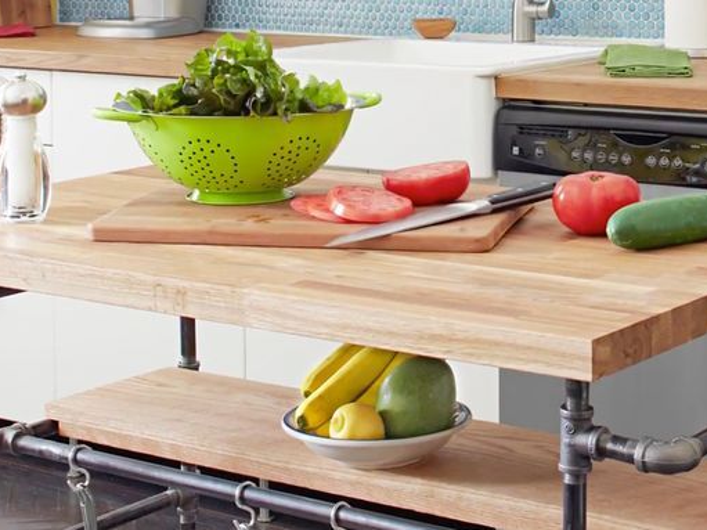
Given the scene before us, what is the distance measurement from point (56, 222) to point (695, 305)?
932mm

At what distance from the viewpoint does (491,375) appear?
3.41 meters

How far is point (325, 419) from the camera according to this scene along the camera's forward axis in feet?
7.56

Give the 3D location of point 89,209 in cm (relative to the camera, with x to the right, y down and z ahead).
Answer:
(-38, -8, 246)

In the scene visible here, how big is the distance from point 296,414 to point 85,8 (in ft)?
9.64

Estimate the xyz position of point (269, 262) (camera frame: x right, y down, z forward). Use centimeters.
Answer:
(-10, 0, 210)

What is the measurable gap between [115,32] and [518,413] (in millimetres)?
1649

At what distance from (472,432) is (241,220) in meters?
0.46

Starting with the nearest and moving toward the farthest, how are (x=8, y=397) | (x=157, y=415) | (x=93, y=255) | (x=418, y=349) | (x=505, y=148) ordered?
(x=418, y=349) < (x=93, y=255) < (x=157, y=415) < (x=505, y=148) < (x=8, y=397)

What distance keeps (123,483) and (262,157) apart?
6.36 feet

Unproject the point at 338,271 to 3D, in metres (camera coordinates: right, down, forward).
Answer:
(-0.02, 0.01, 2.04)

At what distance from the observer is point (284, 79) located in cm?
236

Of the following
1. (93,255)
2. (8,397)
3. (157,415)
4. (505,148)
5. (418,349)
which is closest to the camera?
(418,349)

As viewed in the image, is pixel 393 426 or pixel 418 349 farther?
pixel 393 426

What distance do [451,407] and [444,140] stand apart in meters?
1.24

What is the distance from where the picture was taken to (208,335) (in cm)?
392

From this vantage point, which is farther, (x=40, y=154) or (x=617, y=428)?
(x=617, y=428)

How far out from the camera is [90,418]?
261cm

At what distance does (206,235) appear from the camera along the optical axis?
221 cm

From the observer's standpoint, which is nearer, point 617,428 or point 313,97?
point 313,97

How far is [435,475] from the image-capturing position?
220cm

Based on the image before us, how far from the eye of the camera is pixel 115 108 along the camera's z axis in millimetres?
2416

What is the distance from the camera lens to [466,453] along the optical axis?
7.55 ft
